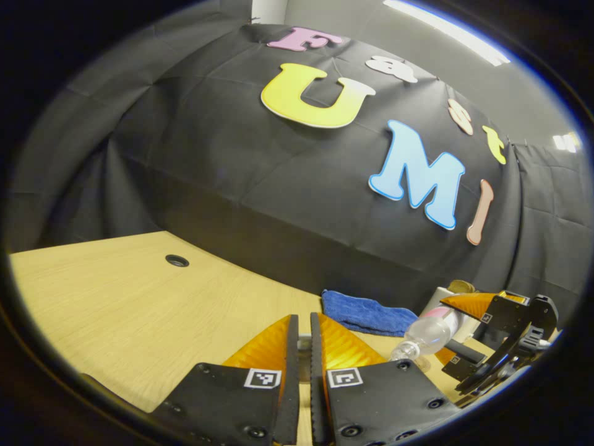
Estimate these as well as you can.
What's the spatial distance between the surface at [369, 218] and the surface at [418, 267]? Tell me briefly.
The surface at [369, 218] and the surface at [418, 267] are 0.263m apart.
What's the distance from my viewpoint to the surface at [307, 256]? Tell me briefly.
The surface at [307, 256] has a depth from the camera of 0.534m.
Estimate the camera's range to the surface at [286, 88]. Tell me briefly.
In camera coordinates, the surface at [286, 88] has a depth of 0.506m.
